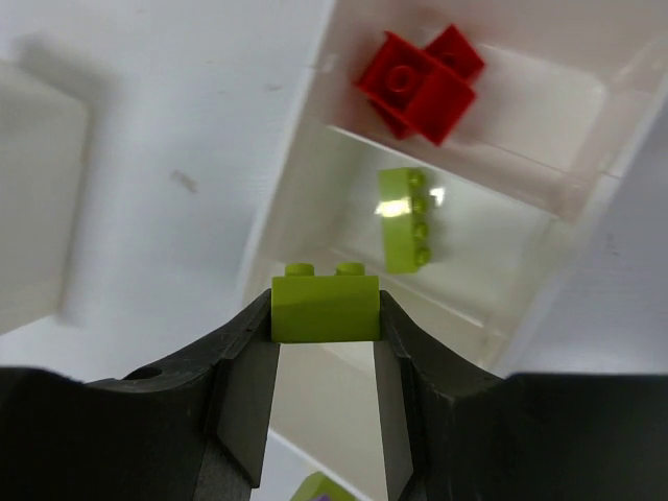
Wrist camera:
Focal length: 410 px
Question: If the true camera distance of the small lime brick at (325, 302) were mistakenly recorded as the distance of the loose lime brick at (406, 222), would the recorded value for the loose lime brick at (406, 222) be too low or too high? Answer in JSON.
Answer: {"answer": "too low"}

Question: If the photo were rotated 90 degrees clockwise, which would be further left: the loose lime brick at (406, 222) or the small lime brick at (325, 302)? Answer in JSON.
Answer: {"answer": "the small lime brick"}

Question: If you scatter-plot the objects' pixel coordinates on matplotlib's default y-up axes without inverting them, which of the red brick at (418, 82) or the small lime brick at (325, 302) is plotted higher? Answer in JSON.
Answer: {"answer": "the small lime brick"}

